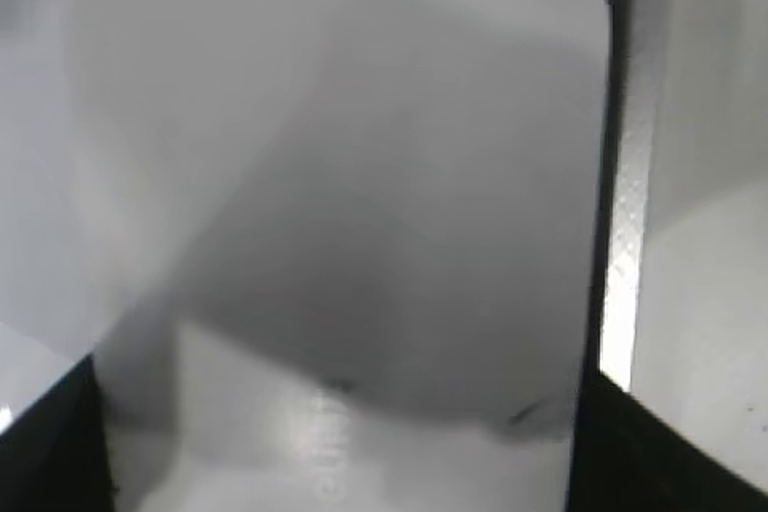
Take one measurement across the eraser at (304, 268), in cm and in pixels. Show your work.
Physical span ~ 5.6 cm
Opposite edges: (125, 268), (591, 268)
Apparent span = 591 - 125 = 466 px
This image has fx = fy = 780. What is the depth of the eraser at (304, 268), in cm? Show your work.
Distance = focal length * physical span / apparent span = 780 * 5.6 / 466 = 9.4 cm
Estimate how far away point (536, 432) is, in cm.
10.0
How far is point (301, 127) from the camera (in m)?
0.091
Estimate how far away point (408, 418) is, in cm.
10.0
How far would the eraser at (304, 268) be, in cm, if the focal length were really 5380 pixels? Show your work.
Distance = focal length * physical span / apparent span = 5380 * 5.6 / 466 = 64.7 cm
